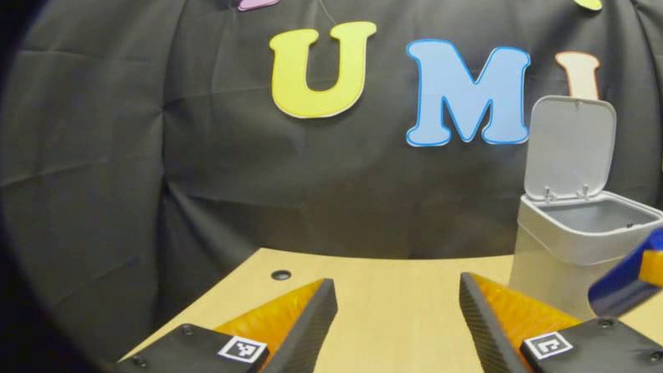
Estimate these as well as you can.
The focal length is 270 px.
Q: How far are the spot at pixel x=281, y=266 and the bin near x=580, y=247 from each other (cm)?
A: The spot at pixel x=281, y=266 and the bin near x=580, y=247 sit about 79.6cm from each other.
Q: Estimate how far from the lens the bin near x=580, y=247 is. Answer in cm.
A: Relative to the camera, the bin near x=580, y=247 sits at a depth of 23.3cm.
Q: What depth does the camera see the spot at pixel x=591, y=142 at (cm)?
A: The estimated depth of the spot at pixel x=591, y=142 from the camera is 33.9cm.
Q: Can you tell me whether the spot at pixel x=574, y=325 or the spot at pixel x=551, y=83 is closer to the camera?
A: Measured from the camera, the closer of the spot at pixel x=574, y=325 and the spot at pixel x=551, y=83 is the spot at pixel x=574, y=325.
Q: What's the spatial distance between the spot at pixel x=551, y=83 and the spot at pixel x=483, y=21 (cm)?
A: The estimated distance from the spot at pixel x=483, y=21 to the spot at pixel x=551, y=83 is 32.7cm.
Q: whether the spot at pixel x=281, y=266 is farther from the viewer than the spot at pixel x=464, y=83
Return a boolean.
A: true
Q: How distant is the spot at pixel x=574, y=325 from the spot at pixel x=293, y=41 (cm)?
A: The spot at pixel x=293, y=41 and the spot at pixel x=574, y=325 are 95.9cm apart.
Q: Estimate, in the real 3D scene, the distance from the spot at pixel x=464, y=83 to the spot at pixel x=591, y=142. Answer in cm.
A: The direct distance between the spot at pixel x=464, y=83 and the spot at pixel x=591, y=142 works out to 42.1cm.
